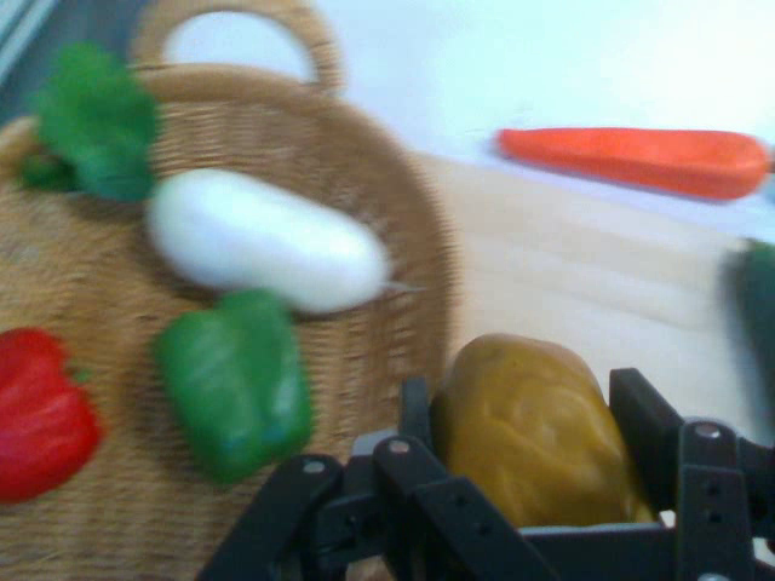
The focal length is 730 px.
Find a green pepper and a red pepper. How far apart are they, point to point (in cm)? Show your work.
Green pepper: pixel (236, 381), depth: about 33.3 cm
Red pepper: pixel (44, 412), depth: about 32.2 cm
Offset across the image: about 8.2 cm
Depth offset = 33.3 - 32.2 = 1.1 cm
Straight-line distance = sqrt(offset across the image^2 + depth offset^2) = sqrt(8.2^2 + 1.1^2) = 8.3 cm
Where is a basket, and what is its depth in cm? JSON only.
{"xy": [400, 254], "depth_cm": 39.5}
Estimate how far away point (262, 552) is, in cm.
10.8
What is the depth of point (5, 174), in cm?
38.1
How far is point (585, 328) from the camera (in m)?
0.429
